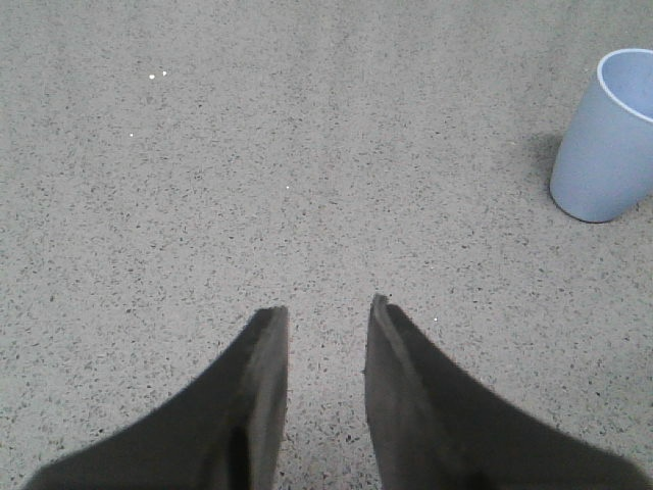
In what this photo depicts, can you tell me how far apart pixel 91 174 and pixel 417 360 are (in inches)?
13.89

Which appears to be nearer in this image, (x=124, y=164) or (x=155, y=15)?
(x=124, y=164)

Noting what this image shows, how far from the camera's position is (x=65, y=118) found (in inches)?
16.20

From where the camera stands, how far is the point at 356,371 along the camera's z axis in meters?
0.296

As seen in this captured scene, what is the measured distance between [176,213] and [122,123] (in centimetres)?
11.0

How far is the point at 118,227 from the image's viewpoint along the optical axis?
1.146 feet

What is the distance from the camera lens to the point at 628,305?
33.4cm

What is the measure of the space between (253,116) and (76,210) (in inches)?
6.19

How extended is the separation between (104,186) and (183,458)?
347mm

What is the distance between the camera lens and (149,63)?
18.15 inches

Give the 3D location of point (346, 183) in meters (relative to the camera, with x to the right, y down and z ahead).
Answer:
(0.015, -0.030, 0.387)

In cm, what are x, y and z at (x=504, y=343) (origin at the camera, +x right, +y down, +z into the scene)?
(11.0, 7.5, 31.3)

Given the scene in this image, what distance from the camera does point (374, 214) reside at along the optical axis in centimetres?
36.9

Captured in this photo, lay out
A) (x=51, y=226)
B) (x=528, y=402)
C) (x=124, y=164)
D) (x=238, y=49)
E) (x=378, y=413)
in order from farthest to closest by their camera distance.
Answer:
(x=238, y=49), (x=124, y=164), (x=51, y=226), (x=528, y=402), (x=378, y=413)

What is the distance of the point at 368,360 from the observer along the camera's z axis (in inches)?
4.69

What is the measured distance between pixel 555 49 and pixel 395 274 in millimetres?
330

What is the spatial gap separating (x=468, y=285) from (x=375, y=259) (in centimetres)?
6.4

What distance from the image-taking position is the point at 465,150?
0.416 m

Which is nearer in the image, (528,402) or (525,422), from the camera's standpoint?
(525,422)

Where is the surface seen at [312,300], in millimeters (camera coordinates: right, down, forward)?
(-9, 51, 323)

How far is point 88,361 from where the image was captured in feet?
0.955

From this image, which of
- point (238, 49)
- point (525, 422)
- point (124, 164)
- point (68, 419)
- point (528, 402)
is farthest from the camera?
point (238, 49)

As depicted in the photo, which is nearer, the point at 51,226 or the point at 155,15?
the point at 51,226
